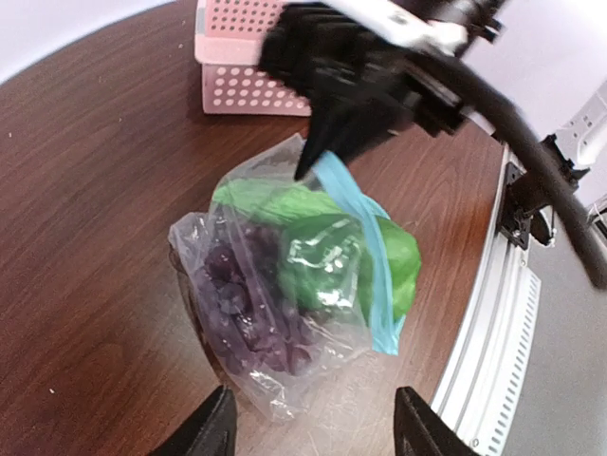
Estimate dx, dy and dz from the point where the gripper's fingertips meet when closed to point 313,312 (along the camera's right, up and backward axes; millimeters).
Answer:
(0, 7, -100)

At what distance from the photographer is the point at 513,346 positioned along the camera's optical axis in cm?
34.0

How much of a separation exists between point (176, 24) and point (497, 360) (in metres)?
0.70

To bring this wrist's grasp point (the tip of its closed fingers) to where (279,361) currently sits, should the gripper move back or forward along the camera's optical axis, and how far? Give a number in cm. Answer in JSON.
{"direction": "forward", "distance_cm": 10.8}

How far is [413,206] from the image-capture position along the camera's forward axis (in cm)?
39.0

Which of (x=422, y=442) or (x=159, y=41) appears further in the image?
(x=159, y=41)

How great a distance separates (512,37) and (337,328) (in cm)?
62.6

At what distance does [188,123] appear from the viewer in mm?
341

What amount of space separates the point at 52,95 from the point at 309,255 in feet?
1.36

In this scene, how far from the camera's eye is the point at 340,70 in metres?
0.08

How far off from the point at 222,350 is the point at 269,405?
6.0 centimetres

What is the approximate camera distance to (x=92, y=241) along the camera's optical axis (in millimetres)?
248

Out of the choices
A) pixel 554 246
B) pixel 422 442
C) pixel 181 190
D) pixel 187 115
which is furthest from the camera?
pixel 554 246

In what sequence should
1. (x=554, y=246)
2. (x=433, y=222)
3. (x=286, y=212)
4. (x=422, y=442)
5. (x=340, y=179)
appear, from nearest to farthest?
(x=422, y=442) → (x=340, y=179) → (x=286, y=212) → (x=433, y=222) → (x=554, y=246)

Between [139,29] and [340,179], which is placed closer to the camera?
[340,179]

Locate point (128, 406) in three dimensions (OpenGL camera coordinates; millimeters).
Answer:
(-145, -133, -200)

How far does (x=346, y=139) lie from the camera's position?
0.16 metres

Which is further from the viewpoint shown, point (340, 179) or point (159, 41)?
point (159, 41)

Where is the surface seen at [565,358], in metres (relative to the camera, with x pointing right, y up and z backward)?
(0.391, -0.186, -0.361)

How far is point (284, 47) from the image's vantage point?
0.08 meters

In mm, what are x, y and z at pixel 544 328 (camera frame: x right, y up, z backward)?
(343, -133, -372)

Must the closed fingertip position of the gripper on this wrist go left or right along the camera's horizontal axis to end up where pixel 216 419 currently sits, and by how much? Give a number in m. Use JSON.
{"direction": "left", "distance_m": 0.027}

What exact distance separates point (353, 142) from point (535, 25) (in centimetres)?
58.0

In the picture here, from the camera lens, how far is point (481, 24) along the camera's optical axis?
0.428 ft

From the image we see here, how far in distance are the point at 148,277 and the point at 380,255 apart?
0.665 ft

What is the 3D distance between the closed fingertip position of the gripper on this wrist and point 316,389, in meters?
0.18

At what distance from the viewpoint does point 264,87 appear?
1.097 feet
